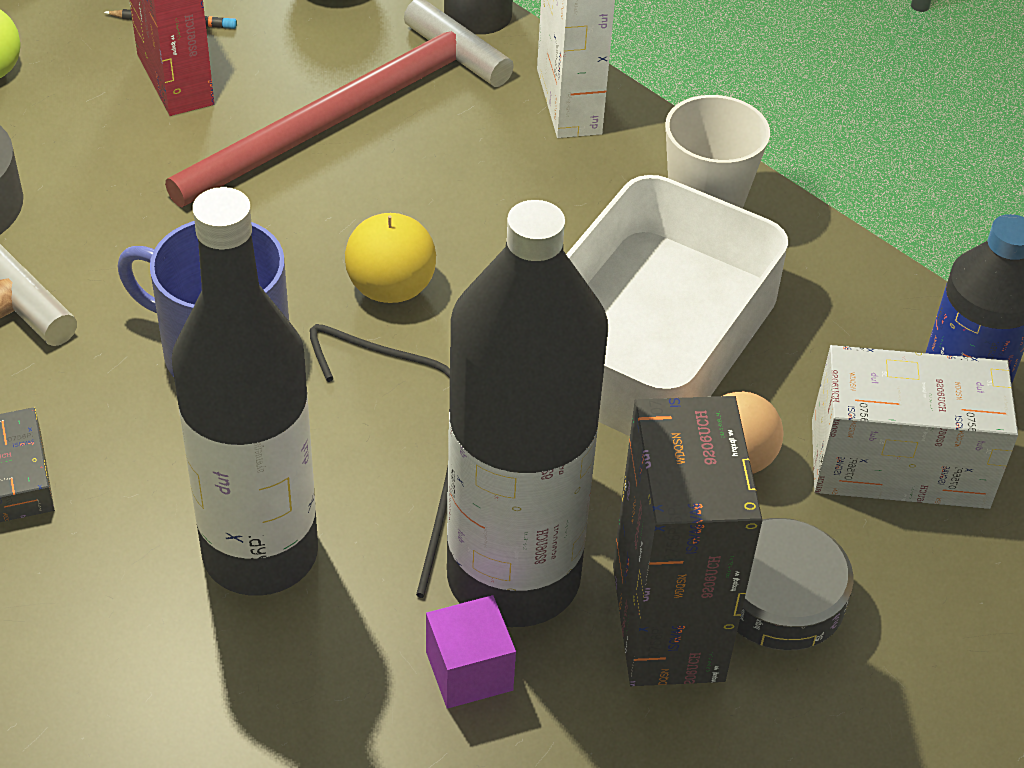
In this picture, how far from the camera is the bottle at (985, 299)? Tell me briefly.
Roughly 1.19m from the viewpoint.
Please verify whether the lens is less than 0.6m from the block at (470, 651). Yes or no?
No
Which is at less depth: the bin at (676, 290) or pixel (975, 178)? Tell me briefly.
Closer: the bin at (676, 290)
